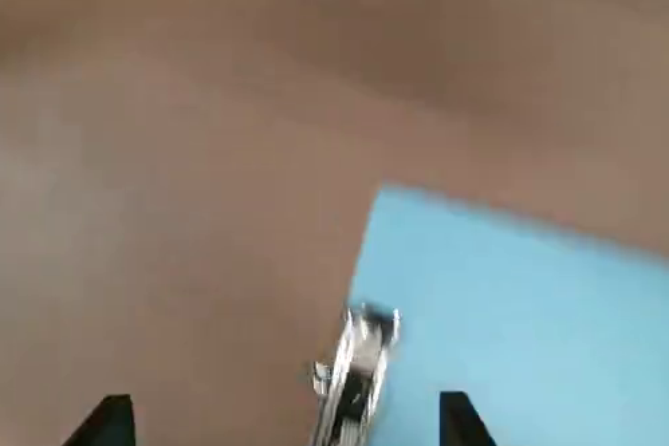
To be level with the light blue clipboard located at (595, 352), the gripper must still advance 89 millimeters.
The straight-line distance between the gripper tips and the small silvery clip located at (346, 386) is 137 millimeters.
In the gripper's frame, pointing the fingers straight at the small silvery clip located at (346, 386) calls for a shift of 23 millimeters right and 55 millimeters down.
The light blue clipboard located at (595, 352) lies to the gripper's right.
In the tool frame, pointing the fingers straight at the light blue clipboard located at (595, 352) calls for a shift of 140 millimeters right and 22 millimeters down.
